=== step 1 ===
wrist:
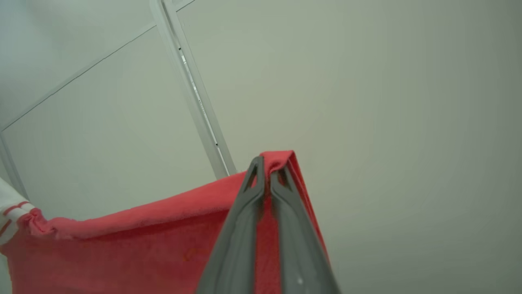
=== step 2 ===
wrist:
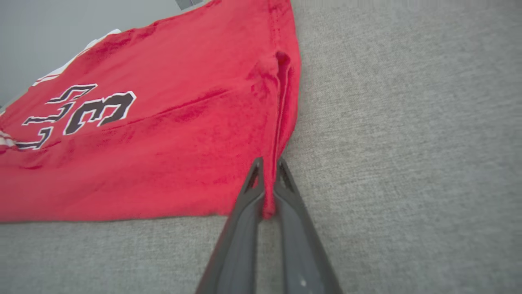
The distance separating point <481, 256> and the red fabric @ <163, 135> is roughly 16.9 cm.
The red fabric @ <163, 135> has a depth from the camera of 13.6 cm.
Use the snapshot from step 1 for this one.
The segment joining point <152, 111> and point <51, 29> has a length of 54.9 cm.
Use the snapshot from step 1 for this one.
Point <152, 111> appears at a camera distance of 69.7 cm.
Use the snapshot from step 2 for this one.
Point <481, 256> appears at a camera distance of 6.9 cm.
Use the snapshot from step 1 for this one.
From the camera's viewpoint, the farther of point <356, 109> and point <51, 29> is point <51, 29>.
